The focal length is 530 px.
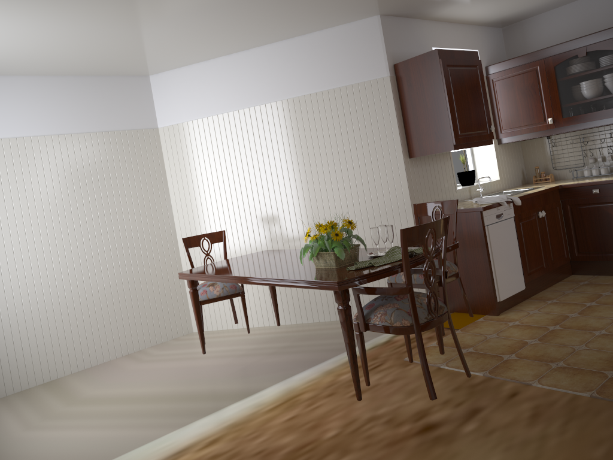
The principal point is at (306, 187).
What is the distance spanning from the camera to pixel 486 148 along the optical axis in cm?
521

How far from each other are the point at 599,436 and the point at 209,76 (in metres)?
3.91

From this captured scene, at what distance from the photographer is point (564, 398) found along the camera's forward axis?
2495 millimetres

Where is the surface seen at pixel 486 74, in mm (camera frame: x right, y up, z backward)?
(1771, 1109, -5193)

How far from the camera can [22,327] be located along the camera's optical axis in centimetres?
411

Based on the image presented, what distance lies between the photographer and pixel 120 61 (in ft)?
14.4

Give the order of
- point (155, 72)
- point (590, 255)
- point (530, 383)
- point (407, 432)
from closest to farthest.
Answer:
point (407, 432), point (530, 383), point (590, 255), point (155, 72)

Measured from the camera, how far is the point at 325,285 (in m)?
2.34

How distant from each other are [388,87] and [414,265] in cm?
213

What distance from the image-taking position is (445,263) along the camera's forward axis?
8.01ft

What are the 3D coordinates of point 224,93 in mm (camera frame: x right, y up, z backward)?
(-734, 843, -4753)

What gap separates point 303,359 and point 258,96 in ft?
7.40

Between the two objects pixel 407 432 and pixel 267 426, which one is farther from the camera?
pixel 267 426

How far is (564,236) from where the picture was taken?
464 centimetres

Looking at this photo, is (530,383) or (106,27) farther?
(106,27)

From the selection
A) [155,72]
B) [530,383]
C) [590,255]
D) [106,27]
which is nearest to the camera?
[530,383]

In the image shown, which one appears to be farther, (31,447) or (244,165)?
(244,165)

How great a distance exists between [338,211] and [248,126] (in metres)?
1.10

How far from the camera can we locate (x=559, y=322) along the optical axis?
11.6 ft

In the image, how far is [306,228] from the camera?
458 cm

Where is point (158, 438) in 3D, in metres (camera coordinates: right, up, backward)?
(-0.78, -1.33, -2.81)

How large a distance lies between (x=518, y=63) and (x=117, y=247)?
4015 mm

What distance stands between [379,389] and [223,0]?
8.37 feet
